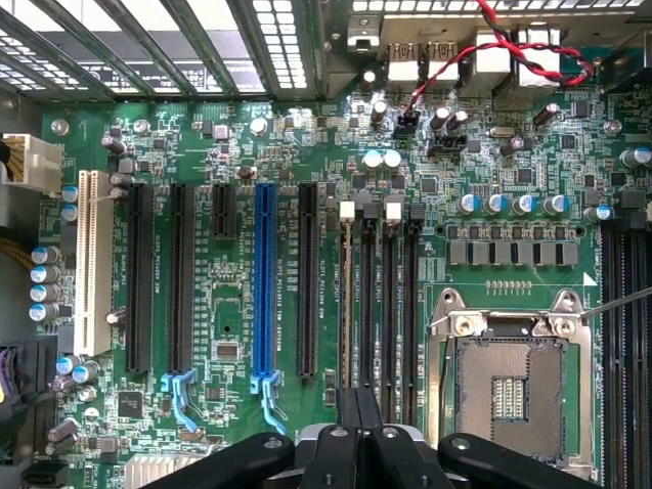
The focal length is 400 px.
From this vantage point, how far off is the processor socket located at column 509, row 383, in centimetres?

19.0 cm.

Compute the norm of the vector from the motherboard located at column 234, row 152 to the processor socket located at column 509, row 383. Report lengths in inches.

6.8 in.

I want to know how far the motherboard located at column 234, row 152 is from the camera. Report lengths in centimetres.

20.0 cm.

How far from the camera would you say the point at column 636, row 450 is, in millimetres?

185 mm.

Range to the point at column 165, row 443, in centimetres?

19.5 cm.

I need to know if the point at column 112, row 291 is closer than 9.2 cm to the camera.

Nope.

